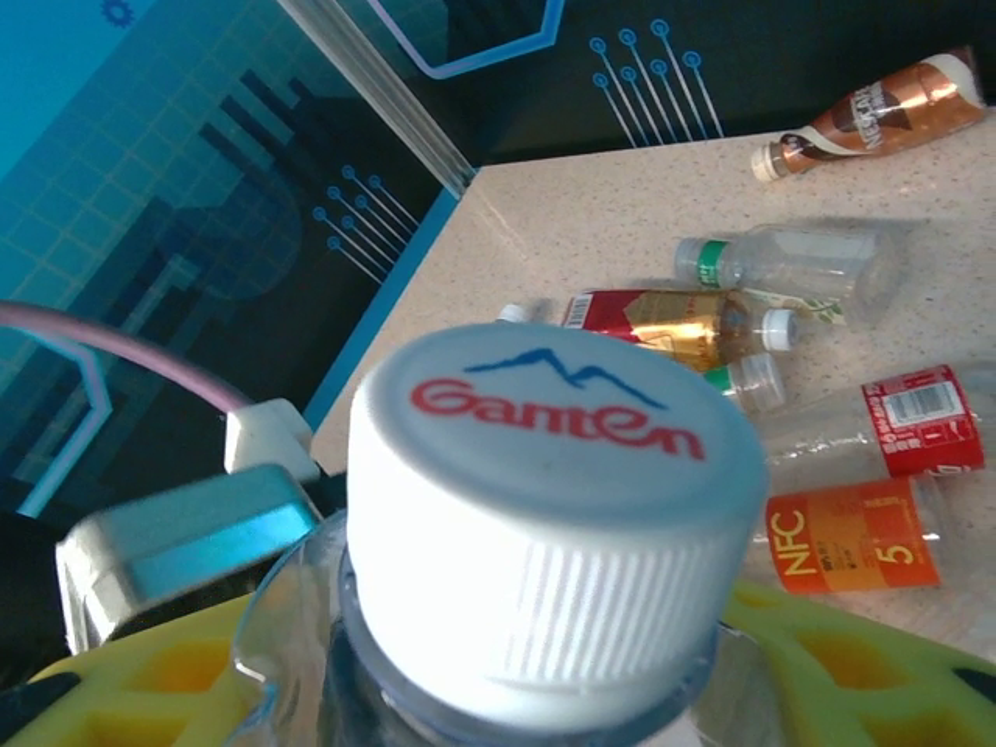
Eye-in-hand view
To set a cup at the far left of the pair in the image, next to which object should it go, the bottle located at column 834, row 276 or the blue-topped white cap located at column 557, row 489?
=> the blue-topped white cap
If a cloth is pulled across the picture starting from the right edge, which gets covered first: the blue-topped white cap located at column 557, row 489 or the bottle located at column 834, row 276?
=> the bottle
Advising a photographer using on-camera flash on two matching objects: which risks being overexposed, the bottle located at column 834, row 276 or the blue-topped white cap located at column 557, row 489?
=> the blue-topped white cap
Rotate this image 180 degrees: would the bottle located at column 834, row 276 then appear lower than the blue-topped white cap located at column 557, row 489?
=> yes
Relative to the bottle located at column 834, row 276, does the blue-topped white cap located at column 557, row 489 belong to the foreground or the background of the shot?
=> the foreground
